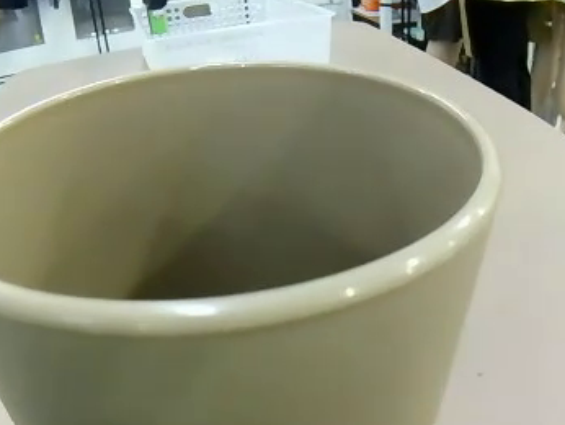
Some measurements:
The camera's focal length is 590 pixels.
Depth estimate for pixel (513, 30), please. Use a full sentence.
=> The distance from the camera to pixel (513, 30) is 1.72 m.
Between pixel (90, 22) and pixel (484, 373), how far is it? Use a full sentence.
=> In the real scene, pixel (484, 373) and pixel (90, 22) are separated by 3.82 m, point to point.
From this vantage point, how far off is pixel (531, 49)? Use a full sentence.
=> Along the camera's viewing axis, pixel (531, 49) is 2.05 m out.
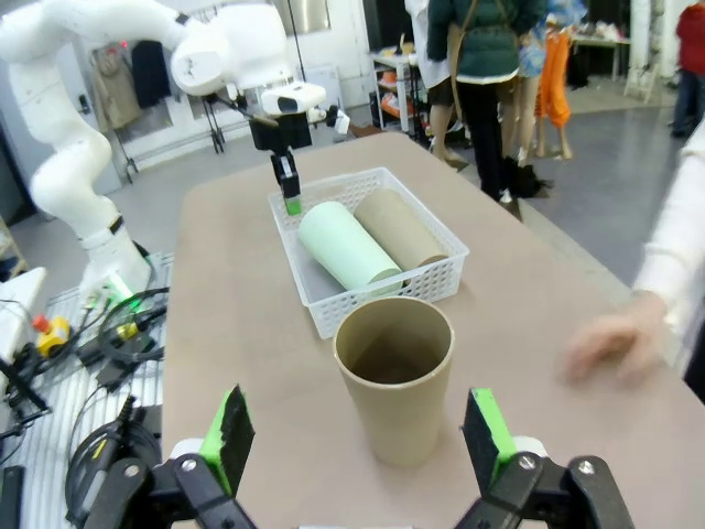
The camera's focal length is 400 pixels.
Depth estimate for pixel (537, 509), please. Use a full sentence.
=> The distance from the camera to pixel (537, 509) is 0.09 m.
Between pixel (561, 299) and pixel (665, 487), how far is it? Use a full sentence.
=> In the real scene, pixel (665, 487) and pixel (561, 299) are separated by 0.28 m, point to point.
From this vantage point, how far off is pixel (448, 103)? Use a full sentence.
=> Along the camera's viewing axis, pixel (448, 103) is 2.09 m out.
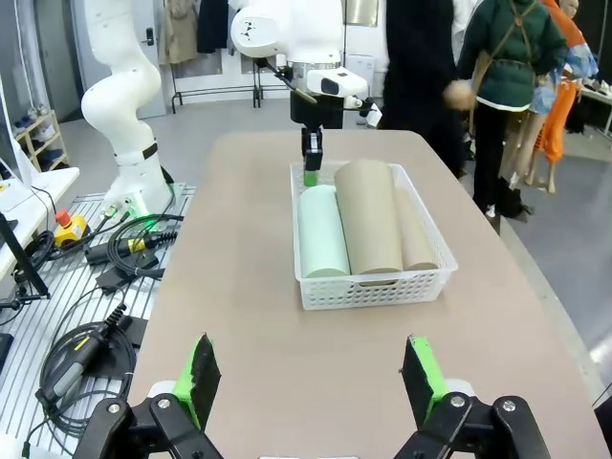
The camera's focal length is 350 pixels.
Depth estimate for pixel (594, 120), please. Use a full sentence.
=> The distance from the camera to pixel (594, 120) is 3.47 m.
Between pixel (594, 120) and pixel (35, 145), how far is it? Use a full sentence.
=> In the real scene, pixel (35, 145) and pixel (594, 120) are separated by 6.61 m, point to point.
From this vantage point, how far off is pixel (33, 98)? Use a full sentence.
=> Along the camera's viewing axis, pixel (33, 98) is 2.38 m out.
